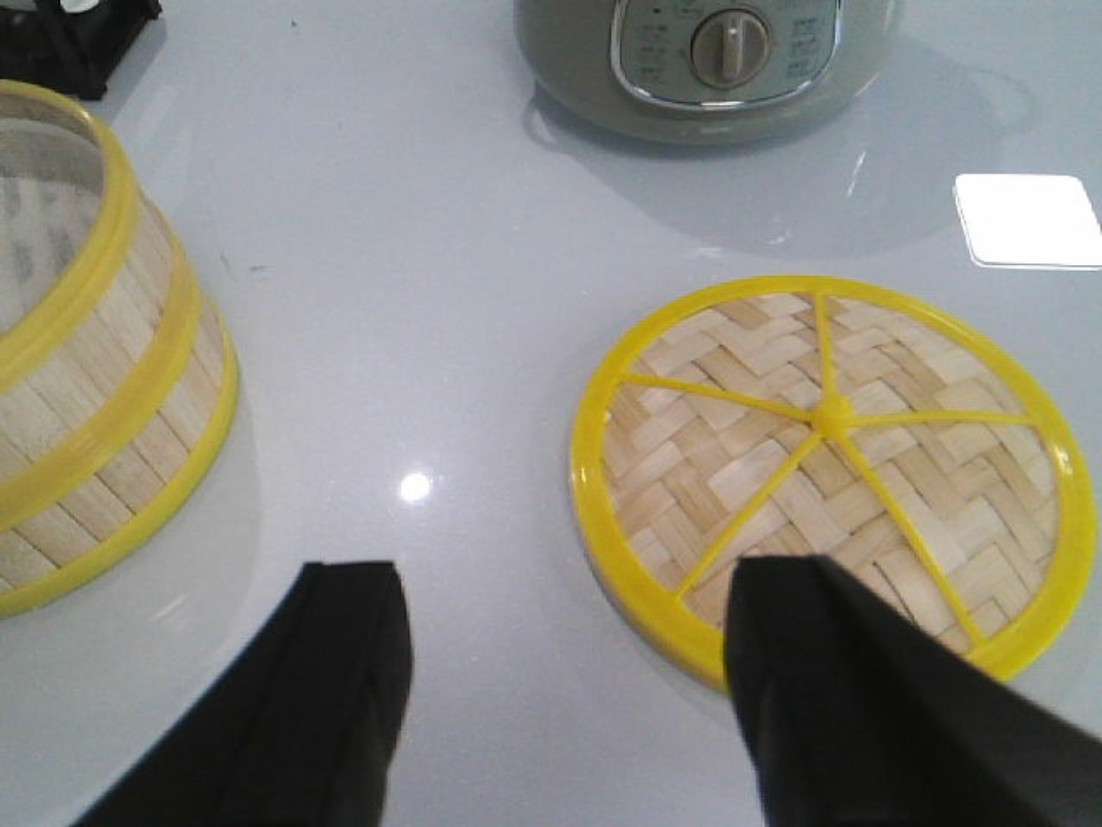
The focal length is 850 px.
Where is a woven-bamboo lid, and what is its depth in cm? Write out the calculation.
Position in the image: (829, 464)
Edges: (572, 487), (1087, 472)
Span in pixels = sqrt((1087 - 572)^2 + (487 - 472)^2) = 515 px
Physical span: about 21.8 cm
Distance from the camera = focal length * physical span / span in pixels = 850 * 21.8 / 515 = 36.0 cm
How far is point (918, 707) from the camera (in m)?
0.08
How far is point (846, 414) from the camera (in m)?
0.36
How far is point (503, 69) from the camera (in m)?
0.60
